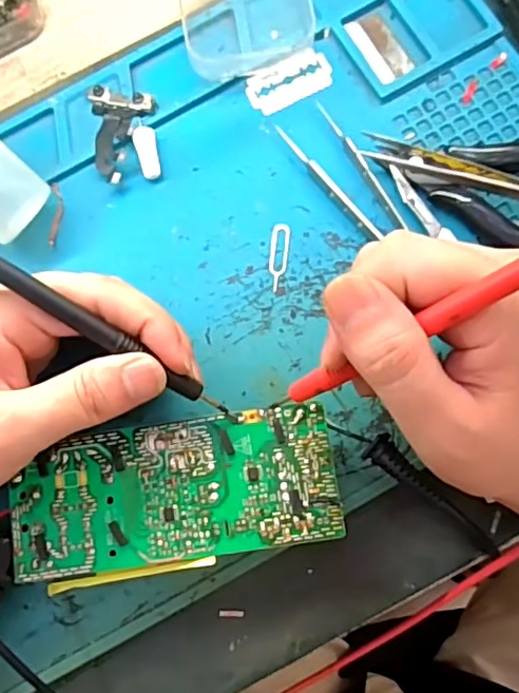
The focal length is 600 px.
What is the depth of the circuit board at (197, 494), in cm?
25.6
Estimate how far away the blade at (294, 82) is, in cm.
29.9
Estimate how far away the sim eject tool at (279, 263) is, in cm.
28.4
